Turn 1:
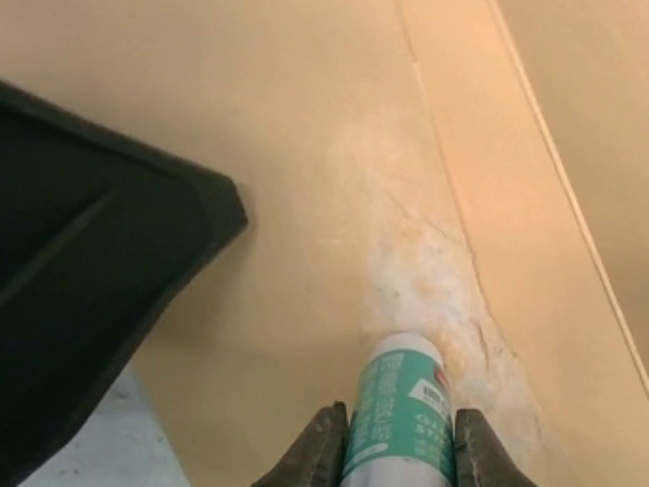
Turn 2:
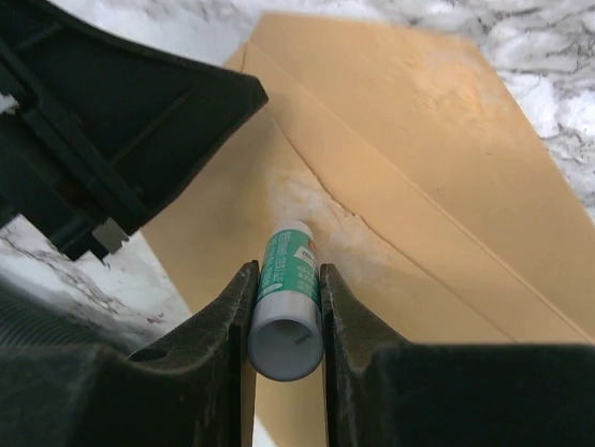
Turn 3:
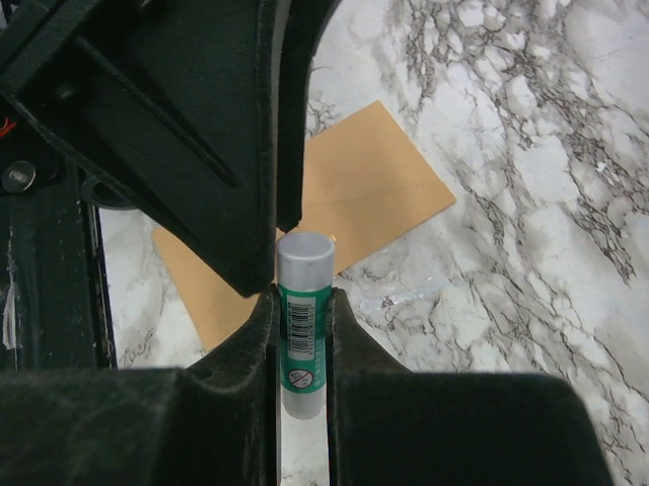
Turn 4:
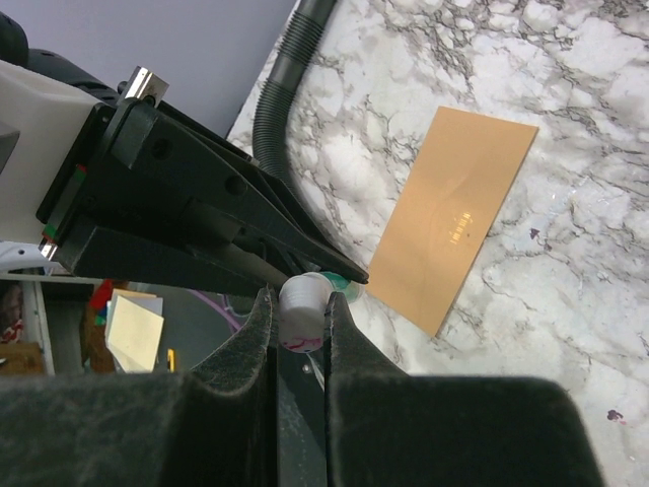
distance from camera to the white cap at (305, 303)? about 13.4 cm
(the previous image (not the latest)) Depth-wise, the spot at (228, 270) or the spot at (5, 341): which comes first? the spot at (228, 270)
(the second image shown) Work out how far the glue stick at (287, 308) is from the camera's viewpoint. about 11.0 cm
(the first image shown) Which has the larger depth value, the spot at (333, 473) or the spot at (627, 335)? the spot at (627, 335)
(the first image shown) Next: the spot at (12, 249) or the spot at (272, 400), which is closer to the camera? the spot at (12, 249)
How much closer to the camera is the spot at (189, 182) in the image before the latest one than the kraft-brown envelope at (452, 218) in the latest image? 29.1 cm
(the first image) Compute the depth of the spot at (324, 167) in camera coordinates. about 17.4 cm
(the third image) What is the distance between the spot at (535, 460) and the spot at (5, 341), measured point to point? about 38.8 cm
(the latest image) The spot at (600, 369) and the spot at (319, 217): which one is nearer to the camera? the spot at (600, 369)
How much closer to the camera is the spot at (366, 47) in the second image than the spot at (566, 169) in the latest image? 12.1 cm
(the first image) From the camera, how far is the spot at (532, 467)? about 16.9 cm
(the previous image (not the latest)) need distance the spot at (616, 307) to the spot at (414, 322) about 14.2 cm
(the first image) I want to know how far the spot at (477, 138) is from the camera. about 17.0 cm
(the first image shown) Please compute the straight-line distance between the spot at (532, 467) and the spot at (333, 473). about 7.6 cm
